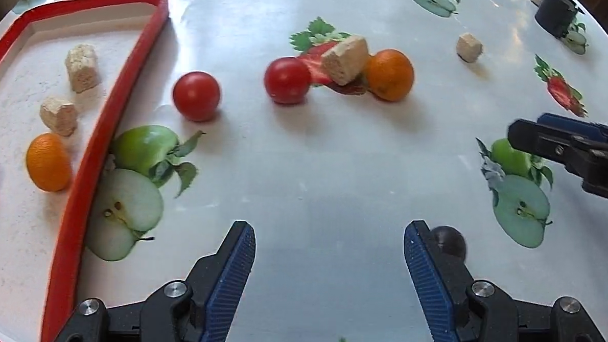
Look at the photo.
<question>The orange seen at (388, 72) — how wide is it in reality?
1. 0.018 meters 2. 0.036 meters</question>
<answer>2. 0.036 meters</answer>
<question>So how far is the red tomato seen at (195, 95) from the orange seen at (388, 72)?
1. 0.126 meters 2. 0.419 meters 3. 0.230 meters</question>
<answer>1. 0.126 meters</answer>
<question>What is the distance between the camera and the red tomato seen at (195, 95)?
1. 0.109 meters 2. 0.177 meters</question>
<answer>2. 0.177 meters</answer>
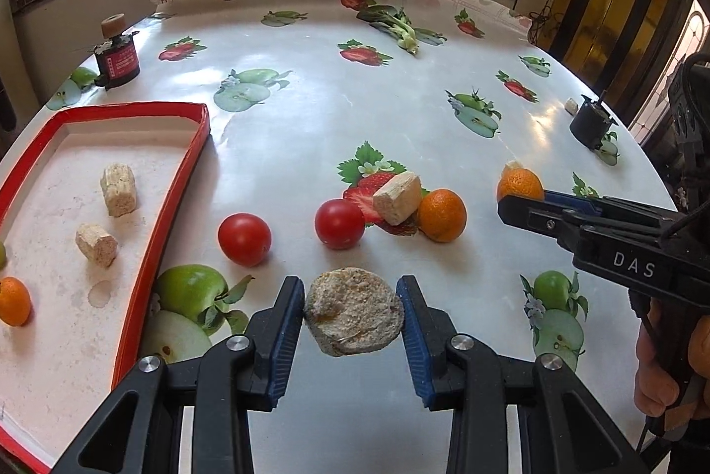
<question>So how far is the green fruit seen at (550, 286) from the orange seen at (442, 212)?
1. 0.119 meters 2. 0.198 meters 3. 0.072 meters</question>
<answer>1. 0.119 meters</answer>
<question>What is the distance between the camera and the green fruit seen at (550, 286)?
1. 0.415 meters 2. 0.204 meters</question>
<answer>2. 0.204 meters</answer>
